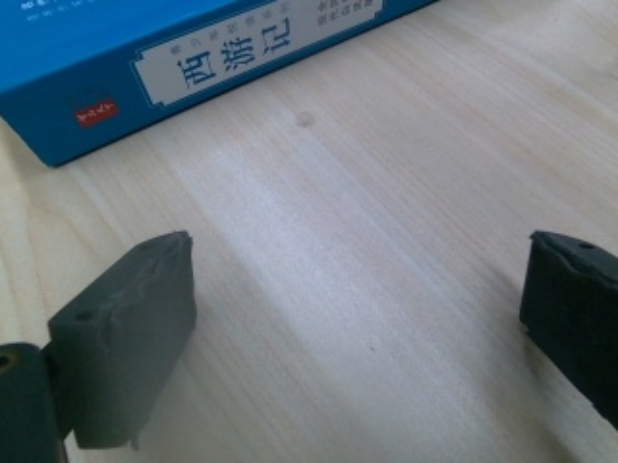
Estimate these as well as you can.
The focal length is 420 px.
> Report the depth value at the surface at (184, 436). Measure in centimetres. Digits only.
9.3
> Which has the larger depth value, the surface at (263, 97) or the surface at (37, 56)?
surface at (263, 97)
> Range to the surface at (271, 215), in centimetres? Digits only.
11.8
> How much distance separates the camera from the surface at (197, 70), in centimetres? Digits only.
12.7
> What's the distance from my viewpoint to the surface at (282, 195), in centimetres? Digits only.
12.1
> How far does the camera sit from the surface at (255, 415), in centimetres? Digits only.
9.4
